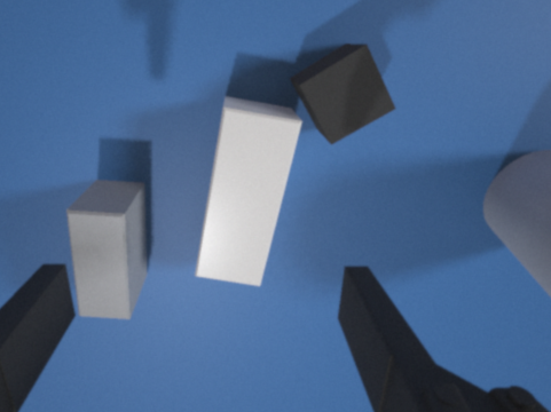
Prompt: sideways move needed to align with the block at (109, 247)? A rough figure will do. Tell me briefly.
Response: Close to 6 centimeters left.

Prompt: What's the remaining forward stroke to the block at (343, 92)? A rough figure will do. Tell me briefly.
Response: 8 centimeters or so.

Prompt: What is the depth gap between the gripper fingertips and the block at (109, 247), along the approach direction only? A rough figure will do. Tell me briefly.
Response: Roughly 7 centimeters ahead of the tips.

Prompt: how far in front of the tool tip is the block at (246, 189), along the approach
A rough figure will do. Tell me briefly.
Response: The block at (246, 189): 8 centimeters.

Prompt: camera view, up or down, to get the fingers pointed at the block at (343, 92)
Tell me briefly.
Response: Camera frame says up.

